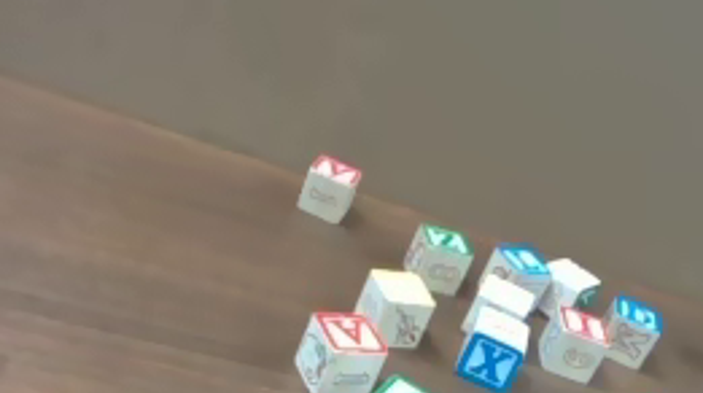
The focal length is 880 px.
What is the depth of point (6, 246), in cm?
42.5
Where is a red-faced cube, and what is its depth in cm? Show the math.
Position in the image: (577, 335)
Edge pixels: (561, 376), (586, 313)
Span in pixels = √((586 − 561)² + (376 − 313)²) = 68 px
Actual span ≈ 3.9 cm
Distance = focal length × actual span / span in pixels = 880 × 3.9 / 68 = 50.5 cm
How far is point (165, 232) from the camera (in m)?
0.487
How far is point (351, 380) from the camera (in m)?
0.410
